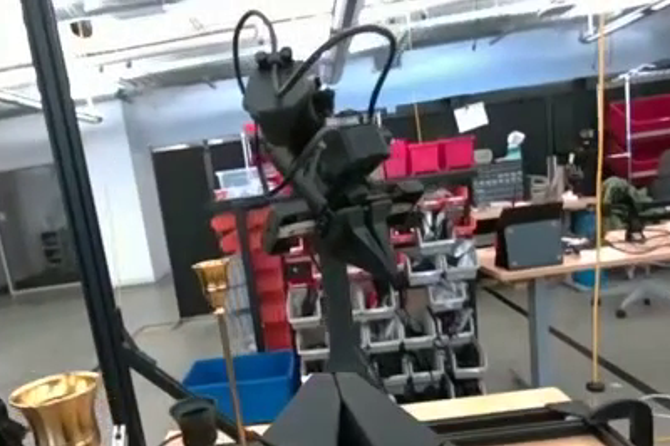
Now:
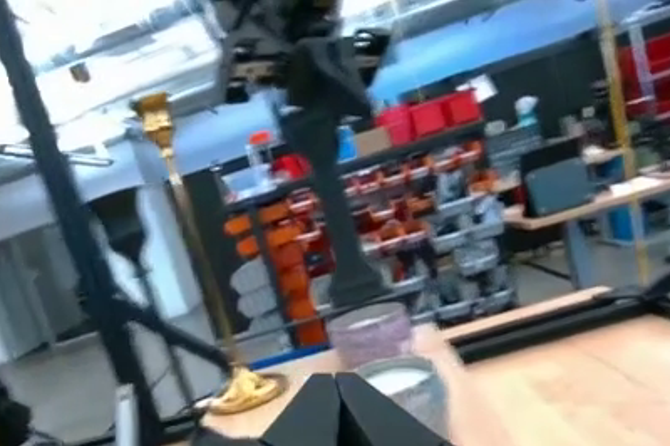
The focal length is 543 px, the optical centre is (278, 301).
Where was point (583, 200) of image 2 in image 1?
[553, 260]
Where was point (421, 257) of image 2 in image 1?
[395, 288]
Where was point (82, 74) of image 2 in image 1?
[84, 30]
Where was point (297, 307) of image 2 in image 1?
[268, 309]
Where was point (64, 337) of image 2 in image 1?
[23, 285]
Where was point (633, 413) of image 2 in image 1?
out of view
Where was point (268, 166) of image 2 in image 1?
[258, 167]
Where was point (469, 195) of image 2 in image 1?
[451, 237]
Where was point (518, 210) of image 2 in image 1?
[492, 254]
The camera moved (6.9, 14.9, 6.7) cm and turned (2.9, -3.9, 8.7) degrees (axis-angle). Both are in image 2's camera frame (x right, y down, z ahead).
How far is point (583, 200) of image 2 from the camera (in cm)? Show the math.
Same point in image 1: (553, 260)
Lens distortion: small
With the camera's turn undone = (553, 260) rotated by (-2.9, 3.9, -8.7) degrees = (592, 241)
Parallax in y = 241 − 200 = 41 px
Pixels from centre = 241 − 301 = -60 px
Depth = (focal length × move down − pixels from centre × move ahead) ÷ parallax = (543 × 14.9 − (-60) × 6.7) ÷ 41 = (8090.7 − (-402)) ÷ 41 = 8492.7 ÷ 41 = 207.1 cm
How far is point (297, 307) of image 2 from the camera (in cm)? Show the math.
Same point in image 1: (268, 309)
Lens distortion: small
With the camera's turn undone = (268, 309) rotated by (-2.9, 3.9, -8.7) degrees = (308, 335)
Parallax in y = 335 − 307 = 28 px
Pixels from centre = 335 − 301 = 34 px
Depth = (focal length × move down − pixels from centre × move ahead) ÷ parallax = (543 × 14.9 − 34 × 6.7) ÷ 28 = (8090.7 − 227.8) ÷ 28 = 7862.9 ÷ 28 = 280.8 cm
